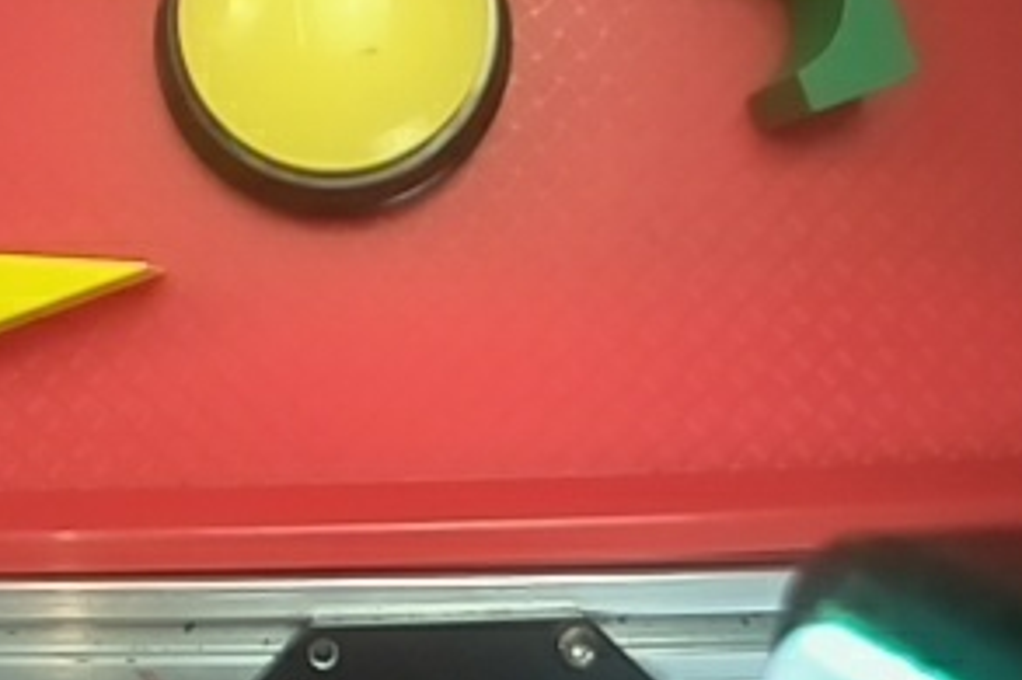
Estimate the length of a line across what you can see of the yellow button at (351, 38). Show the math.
True size ≈ 8.1 cm
Opposite edges: (158, 38), (507, 38)
Size in the image = 507 - 158 = 349 px
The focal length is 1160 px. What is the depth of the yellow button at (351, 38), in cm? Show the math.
Depth = focal length * true size / size in the image = 1160 * 8.1 / 349 = 26.9 cm
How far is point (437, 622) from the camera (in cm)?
27.5
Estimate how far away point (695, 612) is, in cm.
28.0
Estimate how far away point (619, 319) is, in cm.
28.9
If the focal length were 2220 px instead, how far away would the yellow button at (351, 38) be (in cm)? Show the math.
Depth = focal length * true size / size in the image = 2220 * 8.1 / 349 = 51.5 cm
